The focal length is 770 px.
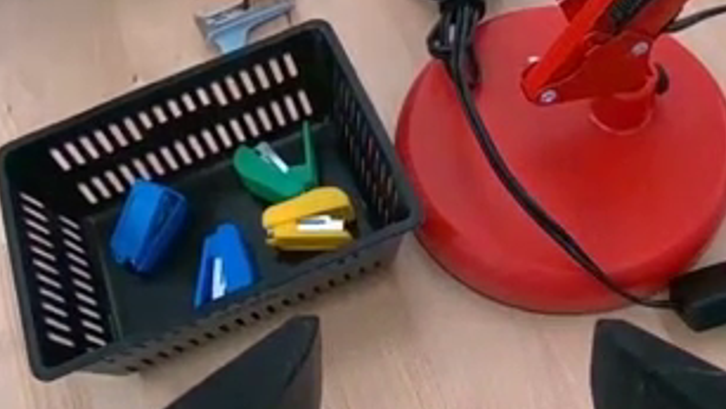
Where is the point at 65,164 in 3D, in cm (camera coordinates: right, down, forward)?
(-13.2, -1.8, 34.6)

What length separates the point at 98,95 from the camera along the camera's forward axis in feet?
1.347

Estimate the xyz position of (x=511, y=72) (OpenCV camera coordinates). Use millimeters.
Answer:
(67, -59, 344)

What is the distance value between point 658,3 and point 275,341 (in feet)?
0.702

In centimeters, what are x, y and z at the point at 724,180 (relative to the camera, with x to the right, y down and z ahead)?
(14.8, -1.0, 30.7)

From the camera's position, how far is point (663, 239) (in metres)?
0.299

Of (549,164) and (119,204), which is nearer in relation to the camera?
(549,164)

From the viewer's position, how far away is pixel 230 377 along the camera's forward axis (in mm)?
83

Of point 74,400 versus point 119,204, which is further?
point 119,204

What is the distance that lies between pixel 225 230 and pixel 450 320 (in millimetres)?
105

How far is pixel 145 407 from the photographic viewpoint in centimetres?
32.6

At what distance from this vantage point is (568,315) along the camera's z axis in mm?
315

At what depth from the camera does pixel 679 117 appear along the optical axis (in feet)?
1.055

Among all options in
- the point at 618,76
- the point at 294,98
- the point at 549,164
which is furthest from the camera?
the point at 294,98

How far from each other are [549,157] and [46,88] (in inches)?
10.64

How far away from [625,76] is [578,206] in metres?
0.054

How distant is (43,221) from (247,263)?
91 millimetres

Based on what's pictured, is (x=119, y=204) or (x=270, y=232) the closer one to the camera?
(x=270, y=232)

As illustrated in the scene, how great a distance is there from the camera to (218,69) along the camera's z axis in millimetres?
338

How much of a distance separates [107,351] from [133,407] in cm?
5.2

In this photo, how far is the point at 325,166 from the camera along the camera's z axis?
14.36 inches

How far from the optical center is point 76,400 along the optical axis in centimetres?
33.2

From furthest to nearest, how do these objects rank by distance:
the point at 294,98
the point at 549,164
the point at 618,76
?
the point at 294,98, the point at 549,164, the point at 618,76
